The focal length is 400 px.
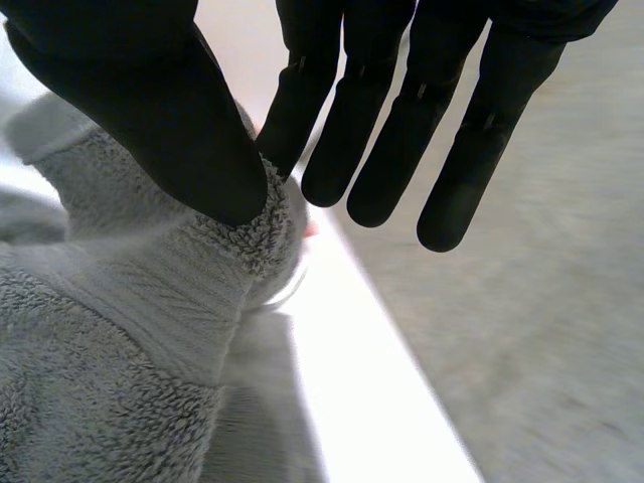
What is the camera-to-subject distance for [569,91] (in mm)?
551

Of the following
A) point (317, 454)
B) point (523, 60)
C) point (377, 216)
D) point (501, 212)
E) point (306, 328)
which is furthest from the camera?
point (501, 212)

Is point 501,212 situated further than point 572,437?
Yes

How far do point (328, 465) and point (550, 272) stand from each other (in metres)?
0.372

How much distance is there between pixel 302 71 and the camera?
0.127 metres

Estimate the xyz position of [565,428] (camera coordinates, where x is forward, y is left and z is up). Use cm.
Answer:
(45.9, -28.9, -22.2)

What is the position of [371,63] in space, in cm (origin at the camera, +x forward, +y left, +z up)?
(12.3, -1.7, 5.4)

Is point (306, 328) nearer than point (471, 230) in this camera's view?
Yes

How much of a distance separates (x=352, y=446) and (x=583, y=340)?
0.309 meters

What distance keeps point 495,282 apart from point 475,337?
0.083 meters

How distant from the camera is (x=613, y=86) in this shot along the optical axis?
51.5 cm

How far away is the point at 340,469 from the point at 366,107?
1.091 ft

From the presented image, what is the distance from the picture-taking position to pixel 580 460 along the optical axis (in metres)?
0.443

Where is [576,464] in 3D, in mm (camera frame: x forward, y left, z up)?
(445, -292, -256)

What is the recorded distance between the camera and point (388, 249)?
696 millimetres

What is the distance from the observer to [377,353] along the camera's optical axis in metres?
0.534

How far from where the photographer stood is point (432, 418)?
0.519 meters

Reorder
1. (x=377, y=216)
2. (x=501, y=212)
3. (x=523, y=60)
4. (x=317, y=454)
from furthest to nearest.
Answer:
(x=501, y=212) → (x=317, y=454) → (x=377, y=216) → (x=523, y=60)

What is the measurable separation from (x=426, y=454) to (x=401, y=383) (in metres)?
0.093

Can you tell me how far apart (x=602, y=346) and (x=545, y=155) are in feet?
0.857

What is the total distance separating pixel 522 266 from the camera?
538 millimetres

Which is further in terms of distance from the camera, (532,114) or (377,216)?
(532,114)

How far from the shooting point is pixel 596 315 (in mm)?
467
